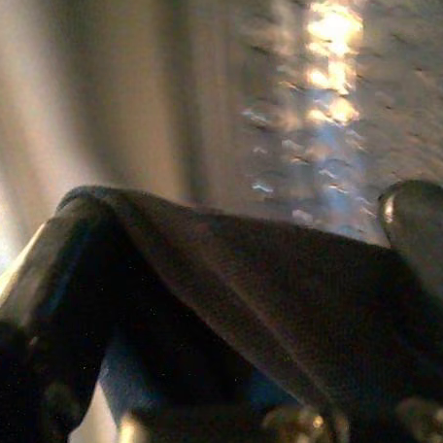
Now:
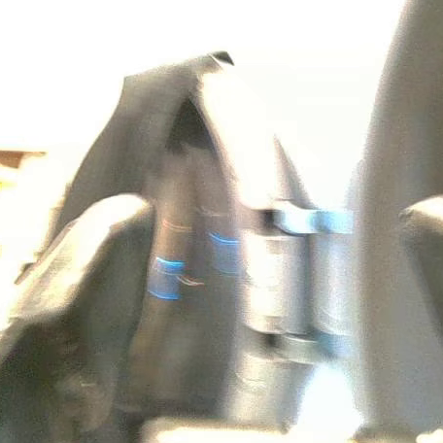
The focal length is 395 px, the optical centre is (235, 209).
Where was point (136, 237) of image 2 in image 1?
on the gripper
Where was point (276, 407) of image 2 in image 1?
out of view
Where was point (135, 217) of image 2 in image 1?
moved
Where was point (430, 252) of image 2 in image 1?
on the gripper
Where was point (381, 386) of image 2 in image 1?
out of view
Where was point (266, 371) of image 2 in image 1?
out of view
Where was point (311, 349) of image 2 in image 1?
out of view
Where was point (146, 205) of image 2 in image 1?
moved
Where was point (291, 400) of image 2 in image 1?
out of view
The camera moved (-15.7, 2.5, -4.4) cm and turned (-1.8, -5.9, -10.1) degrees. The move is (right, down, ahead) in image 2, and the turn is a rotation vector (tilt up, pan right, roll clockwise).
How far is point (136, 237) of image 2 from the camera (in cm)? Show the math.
Same point in image 1: it moves with the camera, so can't triangulate
Estimated depth ≈ 8.4 cm
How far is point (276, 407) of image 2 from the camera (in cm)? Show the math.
Same point in image 1: out of view, so can't triangulate
Estimated depth ≈ 27.1 cm
